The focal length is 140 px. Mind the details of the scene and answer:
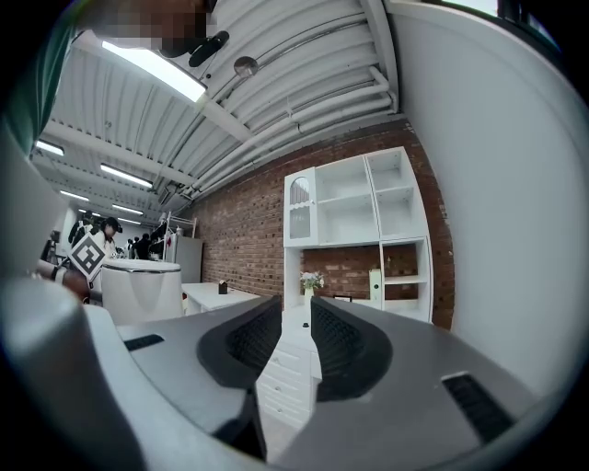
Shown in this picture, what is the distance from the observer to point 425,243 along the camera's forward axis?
651mm

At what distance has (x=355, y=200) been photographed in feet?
3.238

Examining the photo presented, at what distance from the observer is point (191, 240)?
88.43 inches

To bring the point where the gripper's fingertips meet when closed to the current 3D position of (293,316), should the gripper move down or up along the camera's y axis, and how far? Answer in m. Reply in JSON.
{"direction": "down", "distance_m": 0.570}

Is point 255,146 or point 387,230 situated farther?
point 255,146

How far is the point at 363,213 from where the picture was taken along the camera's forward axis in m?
1.108

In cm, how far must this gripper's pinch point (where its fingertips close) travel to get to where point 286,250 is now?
103.4

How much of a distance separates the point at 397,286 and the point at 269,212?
1576mm

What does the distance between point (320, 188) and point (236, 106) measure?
159.1 centimetres

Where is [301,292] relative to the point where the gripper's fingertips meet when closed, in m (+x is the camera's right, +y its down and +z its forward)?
(0.046, 0.554, 1.180)

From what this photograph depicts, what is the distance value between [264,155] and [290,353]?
6.972ft

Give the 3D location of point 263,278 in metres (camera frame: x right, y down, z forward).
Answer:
(-0.404, 0.579, 1.585)

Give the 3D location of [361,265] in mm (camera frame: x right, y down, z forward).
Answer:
(542, 301, 1100)

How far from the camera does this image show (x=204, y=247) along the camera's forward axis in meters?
2.475

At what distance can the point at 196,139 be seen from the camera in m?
1.768

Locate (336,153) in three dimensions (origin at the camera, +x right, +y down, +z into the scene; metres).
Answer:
(0.441, -0.872, 1.427)

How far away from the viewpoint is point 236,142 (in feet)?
6.446

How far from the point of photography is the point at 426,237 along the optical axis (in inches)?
25.65

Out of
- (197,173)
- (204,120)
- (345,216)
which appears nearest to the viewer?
(345,216)

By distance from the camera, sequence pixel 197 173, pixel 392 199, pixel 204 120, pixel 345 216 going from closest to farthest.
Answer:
pixel 392 199
pixel 345 216
pixel 204 120
pixel 197 173

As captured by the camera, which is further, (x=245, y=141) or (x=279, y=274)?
(x=245, y=141)

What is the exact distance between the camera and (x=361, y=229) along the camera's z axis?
109.2 centimetres

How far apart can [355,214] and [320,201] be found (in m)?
0.328

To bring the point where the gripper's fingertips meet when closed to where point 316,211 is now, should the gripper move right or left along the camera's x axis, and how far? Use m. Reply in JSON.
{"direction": "right", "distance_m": 0.148}

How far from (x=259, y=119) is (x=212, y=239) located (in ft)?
7.170

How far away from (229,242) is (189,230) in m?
2.076
